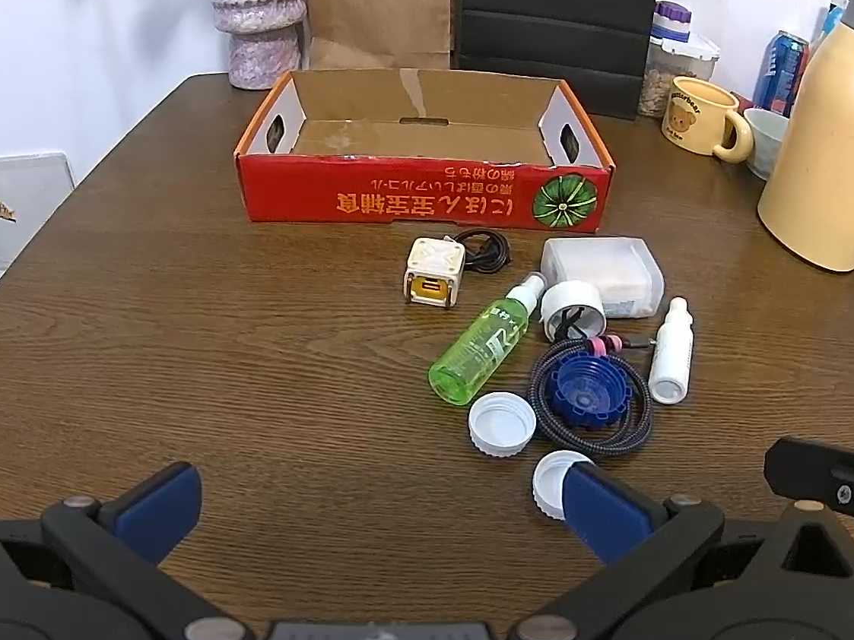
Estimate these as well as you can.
breadth of the cream cube charger - 4.0cm
deeper of the yellow mug and the cream thermos jug - the yellow mug
true distance the blue cap near (585,391) to the cream thermos jug near (839,125) - 38.4cm
camera depth of the green bottle near (482,349) - 35.8cm
the flower vase distance from lens - 66.4cm
